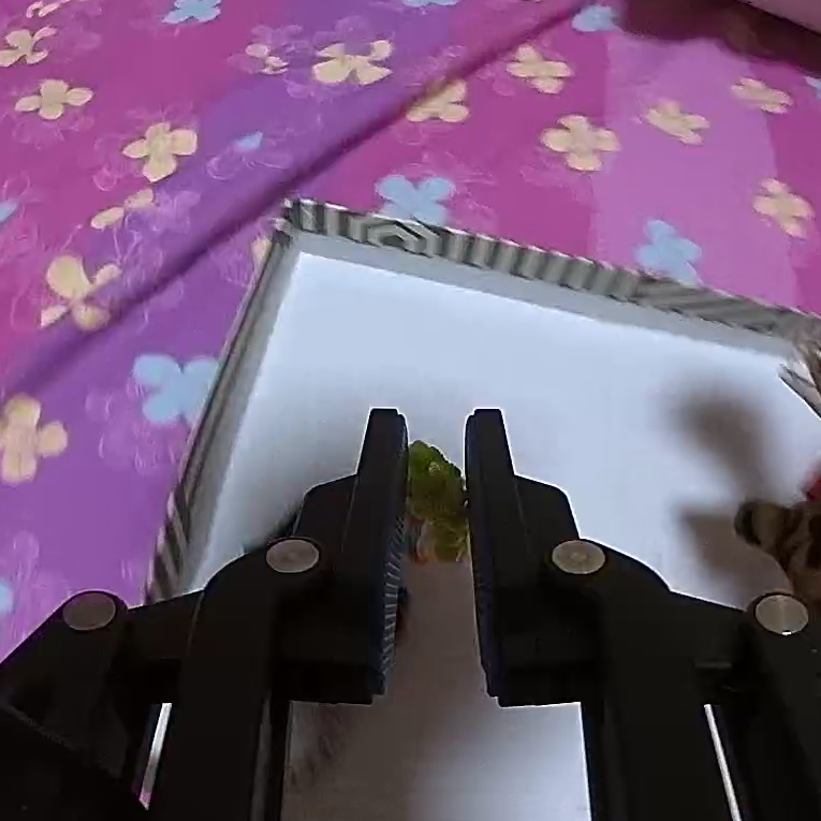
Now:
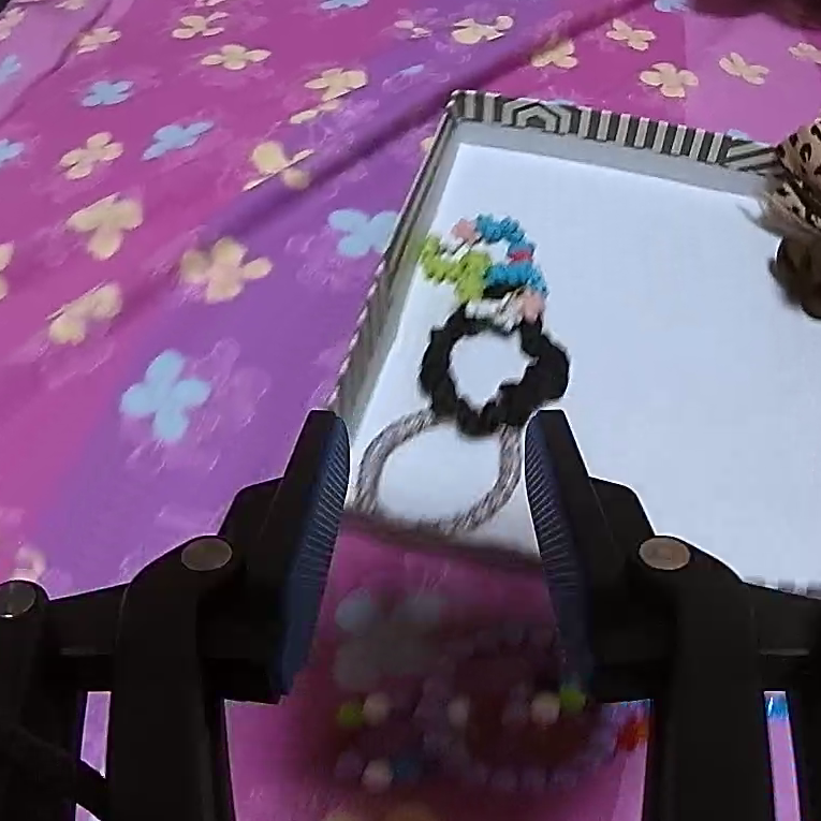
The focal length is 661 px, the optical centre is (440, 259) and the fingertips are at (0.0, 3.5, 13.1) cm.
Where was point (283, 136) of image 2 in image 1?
[83, 248]
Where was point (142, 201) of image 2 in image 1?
out of view
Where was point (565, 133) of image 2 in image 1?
[431, 255]
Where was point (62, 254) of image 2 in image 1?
out of view
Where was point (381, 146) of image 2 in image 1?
[202, 256]
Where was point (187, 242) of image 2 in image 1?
out of view
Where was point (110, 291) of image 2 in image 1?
out of view
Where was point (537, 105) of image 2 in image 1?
[395, 223]
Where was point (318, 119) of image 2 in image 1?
[125, 221]
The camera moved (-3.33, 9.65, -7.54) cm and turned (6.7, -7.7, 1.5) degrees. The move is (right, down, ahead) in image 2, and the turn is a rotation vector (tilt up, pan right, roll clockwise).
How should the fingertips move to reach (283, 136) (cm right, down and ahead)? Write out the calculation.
Same point in image 1: (83, 248)
Lens distortion: noticeable, but triangulation still works here
With the camera's turn undone = (83, 248) rotated by (-6.7, 7.7, -1.5) degrees = (190, 332)
Parallax in y = 332 - 136 = 196 px
Pixels from centre = 332 - 259 = 73 px
Depth = (focal length * move down - pixels from centre * move ahead) / parallax = (661 * 9.65 - 73 * (-7.54)) / 196 = (6378.65 - (-550.42)) / 196 = 6929.07 / 196 = 35.4 cm
Right of the camera: about -8.6 cm
Down from the camera: about -6.8 cm
Offset = (right, down, depth) - fingertips = (-8.6, -6.8, 35.4) - (0.0, 3.5, 13.1) = (-8.6, -10.3, 22.3) cm
Would closing now pinch that exact spot? no
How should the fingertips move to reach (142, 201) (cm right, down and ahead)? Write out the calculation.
Same point in image 1: out of view, so can't triangulate
Depth: about 32.2 cm
Right of the camera: about -15.7 cm
Down from the camera: about -3.1 cm
Offset = (right, down, depth) - fingertips = (-15.7, -3.1, 32.2) - (0.0, 3.5, 13.1) = (-15.7, -6.6, 19.1) cm
Would closing now pinch that exact spot? no
